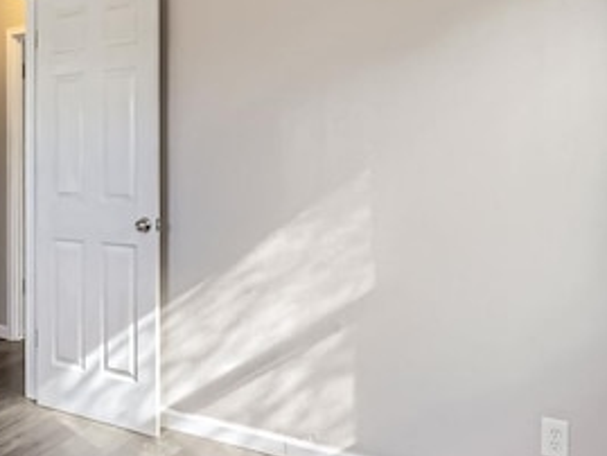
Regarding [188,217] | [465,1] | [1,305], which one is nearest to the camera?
[465,1]

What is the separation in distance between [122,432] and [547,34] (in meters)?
2.27

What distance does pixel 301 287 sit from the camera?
2585 millimetres

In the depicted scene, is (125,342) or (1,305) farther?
(1,305)

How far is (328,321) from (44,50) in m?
1.80

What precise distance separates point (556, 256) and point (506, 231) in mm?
157

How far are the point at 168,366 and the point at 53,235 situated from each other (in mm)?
831

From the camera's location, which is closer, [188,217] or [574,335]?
[574,335]

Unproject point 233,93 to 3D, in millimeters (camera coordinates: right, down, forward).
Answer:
(-308, -569, 2604)

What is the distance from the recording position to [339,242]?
252 cm

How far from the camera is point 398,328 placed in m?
2.48

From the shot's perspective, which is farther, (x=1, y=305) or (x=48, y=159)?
(x=1, y=305)

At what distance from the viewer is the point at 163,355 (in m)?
2.80

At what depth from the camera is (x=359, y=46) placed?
2.42 m

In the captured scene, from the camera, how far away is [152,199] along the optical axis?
2636mm

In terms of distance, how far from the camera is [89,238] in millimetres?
2781

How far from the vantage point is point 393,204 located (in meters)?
2.44

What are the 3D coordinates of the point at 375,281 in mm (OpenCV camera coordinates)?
(233, 186, 2488)

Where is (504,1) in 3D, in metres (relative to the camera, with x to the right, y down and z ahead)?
(0.63, -0.77, 2.25)

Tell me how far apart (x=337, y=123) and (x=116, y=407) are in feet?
5.27

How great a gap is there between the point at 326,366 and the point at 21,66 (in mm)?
2689

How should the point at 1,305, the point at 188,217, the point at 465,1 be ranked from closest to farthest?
the point at 465,1
the point at 188,217
the point at 1,305

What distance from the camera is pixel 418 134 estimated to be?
2.39m
